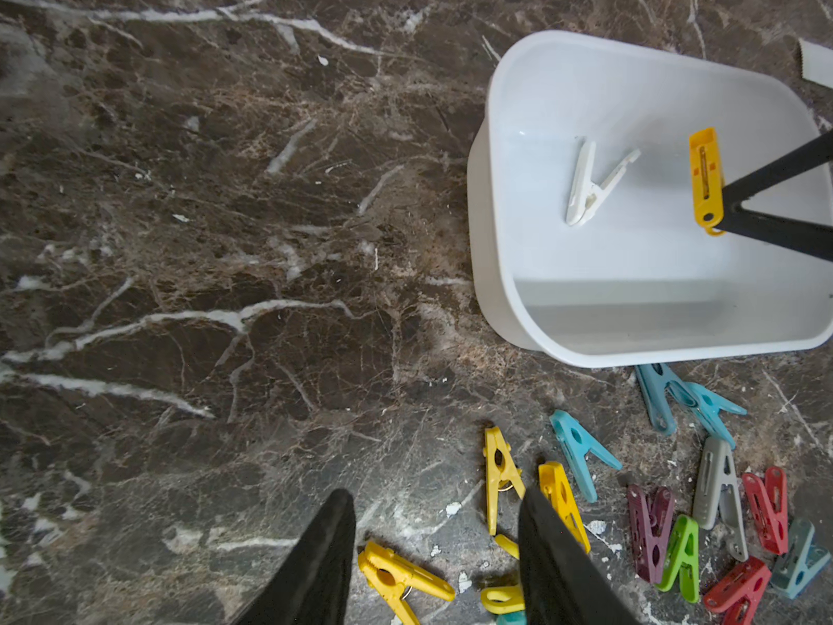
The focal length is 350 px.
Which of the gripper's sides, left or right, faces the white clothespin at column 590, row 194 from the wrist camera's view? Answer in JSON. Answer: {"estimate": "right"}
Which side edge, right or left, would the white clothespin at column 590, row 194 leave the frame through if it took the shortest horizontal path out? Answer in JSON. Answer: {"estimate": "right"}
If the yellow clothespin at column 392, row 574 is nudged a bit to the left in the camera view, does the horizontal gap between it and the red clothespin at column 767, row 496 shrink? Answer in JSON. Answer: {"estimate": "no"}
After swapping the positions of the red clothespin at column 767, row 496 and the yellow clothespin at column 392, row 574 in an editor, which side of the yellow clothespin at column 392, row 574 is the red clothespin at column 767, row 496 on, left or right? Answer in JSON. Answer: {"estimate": "left"}
